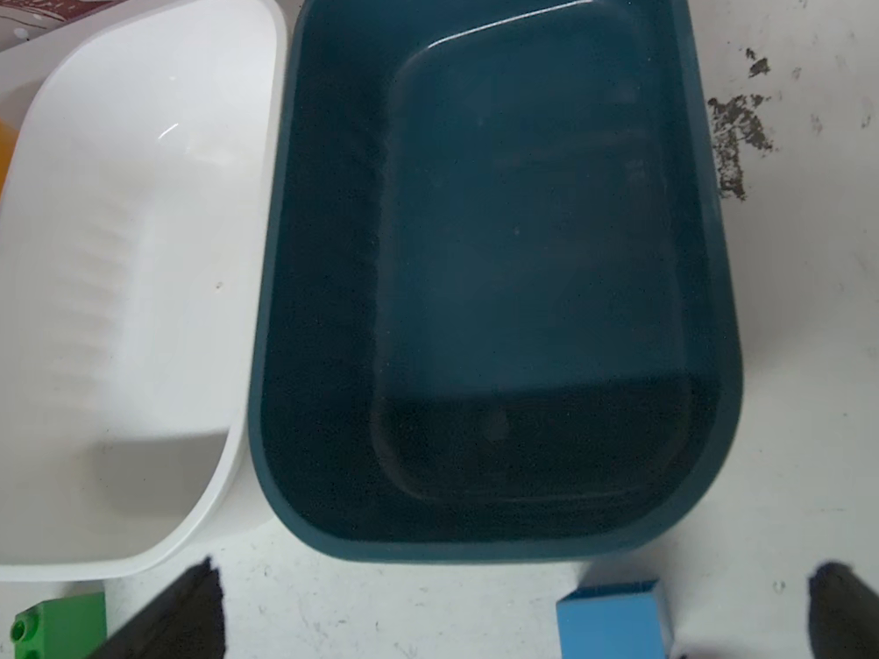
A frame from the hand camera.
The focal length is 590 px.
1. Suppose the small blue brick at (613, 627) stays put and the green brick at (56, 640) gets nudged away from it. Seen from the camera, does the green brick at (56, 640) slide right or left?
Left.
2. If I poke the right side of the green brick at (56, 640), as seen in the image, does it move closer to the small blue brick at (613, 627)?
No.
